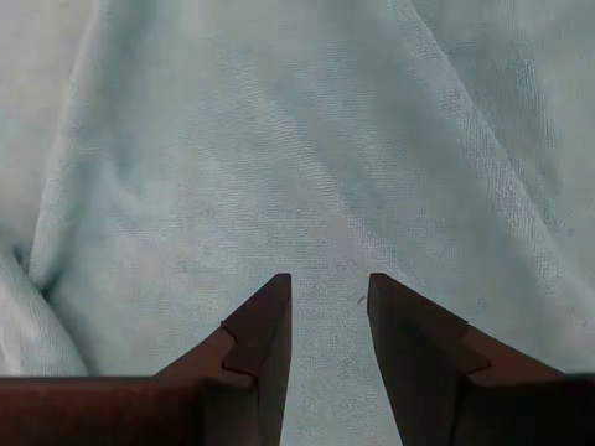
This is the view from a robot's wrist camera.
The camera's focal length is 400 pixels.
Prompt: Which is further off, the surface at <458, 83> or the surface at <81, 191>?
Response: The surface at <81, 191>.

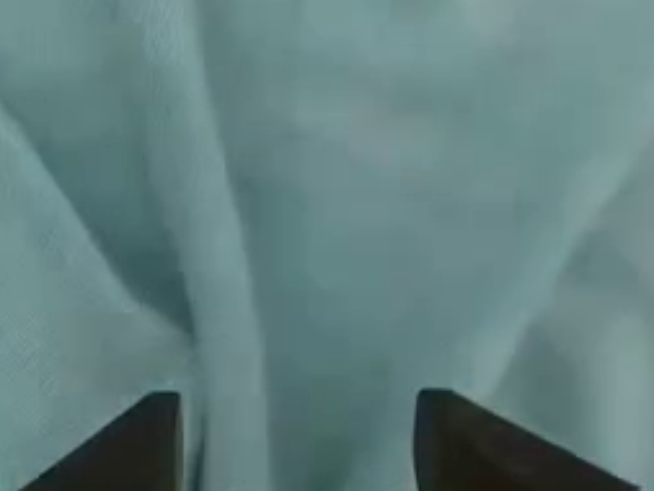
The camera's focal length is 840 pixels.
Prompt: Which is further off, the surface at <337, 133> or the surface at <68, 484>?
Response: The surface at <337, 133>.

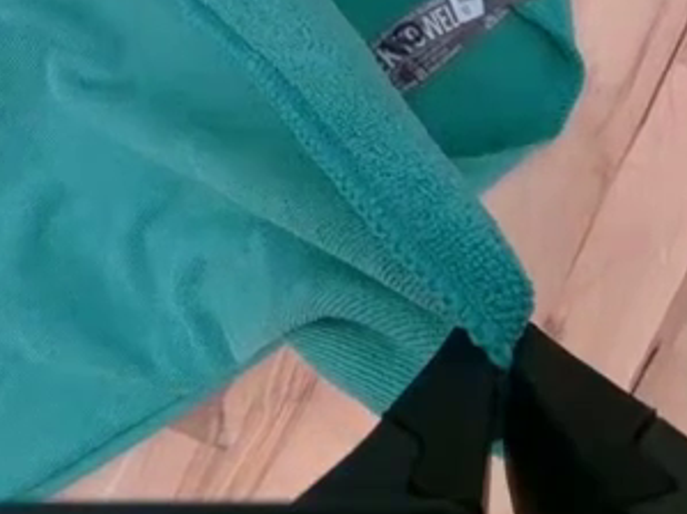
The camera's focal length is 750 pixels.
Prompt: Which is further off, the surface at <589, 382> or the surface at <116, 191>?
Response: The surface at <116, 191>.

